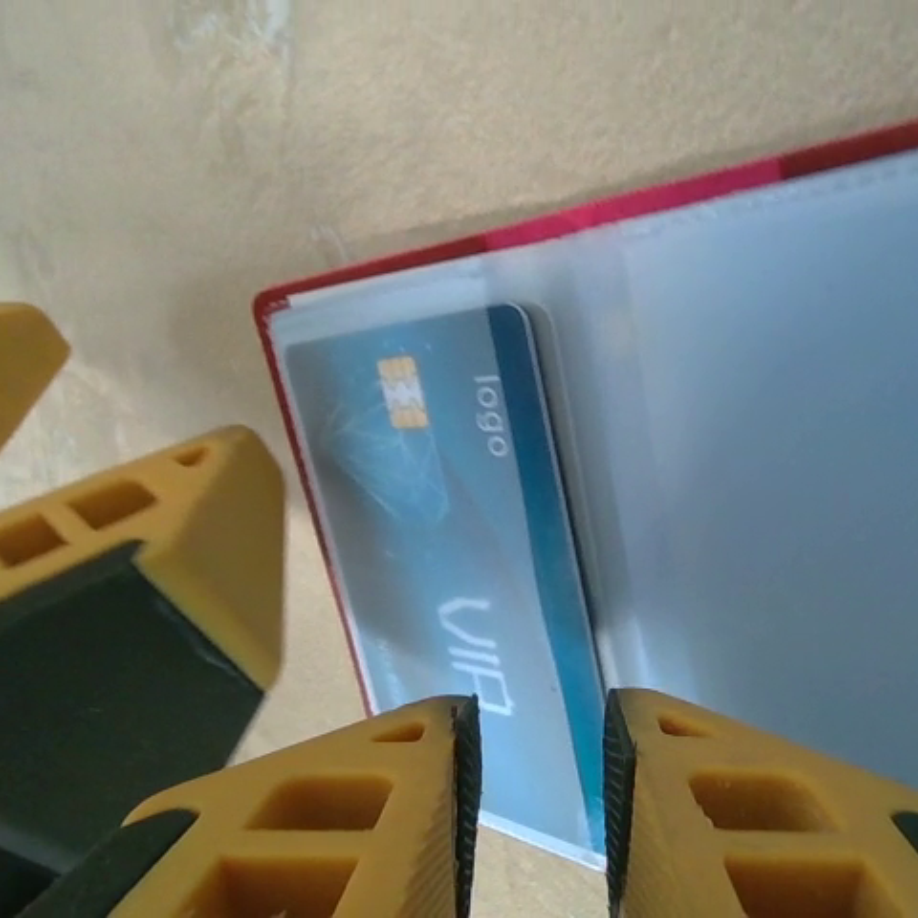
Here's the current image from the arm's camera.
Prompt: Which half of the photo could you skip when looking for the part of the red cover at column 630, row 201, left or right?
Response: left

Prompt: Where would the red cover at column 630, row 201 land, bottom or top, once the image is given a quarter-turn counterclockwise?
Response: top

